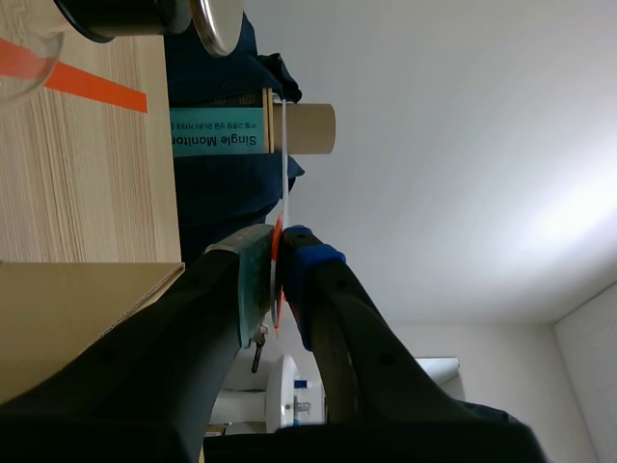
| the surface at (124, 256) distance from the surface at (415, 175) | 1.12m |
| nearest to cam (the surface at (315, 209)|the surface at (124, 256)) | The surface at (124, 256) |
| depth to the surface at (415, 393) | 0.06m |
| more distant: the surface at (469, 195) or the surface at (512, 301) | The surface at (512, 301) |
